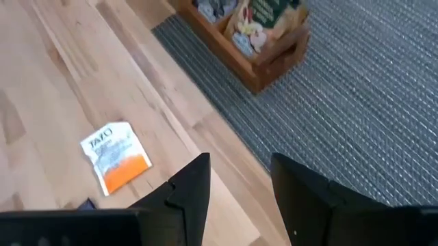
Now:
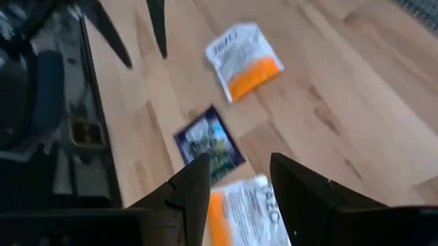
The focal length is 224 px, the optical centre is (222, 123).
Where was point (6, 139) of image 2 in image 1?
out of view
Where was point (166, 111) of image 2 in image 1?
[38, 204]
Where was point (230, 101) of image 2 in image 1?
[106, 194]
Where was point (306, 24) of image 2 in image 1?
[168, 127]
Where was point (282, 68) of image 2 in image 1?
[150, 165]
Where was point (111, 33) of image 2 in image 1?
moved
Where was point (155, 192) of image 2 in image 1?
on the gripper
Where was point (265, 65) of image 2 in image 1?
[137, 161]
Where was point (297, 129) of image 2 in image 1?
hidden
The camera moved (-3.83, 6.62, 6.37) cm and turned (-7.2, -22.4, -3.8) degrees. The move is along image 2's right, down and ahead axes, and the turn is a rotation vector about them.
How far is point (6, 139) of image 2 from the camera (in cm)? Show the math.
In image 1: out of view, so can't triangulate
Depth by eye ≈ 114.5 cm
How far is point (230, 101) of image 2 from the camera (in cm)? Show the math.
In image 1: (106, 194)
Lens distortion: small
With the camera's turn undone = (106, 194) rotated by (7.2, 22.4, 3.8) degrees = (201, 154)
Shift in y = 154 − 101 = 53 px
Pixels from centre = 154 − 123 = 31 px
Depth = (focal length × move down − pixels from centre × move ahead) / shift = (224 × 6.62 − 31 × 6.37) / 53 = (1482.88 − 197.47) / 53 = 1285.41 / 53 = 24.3 cm
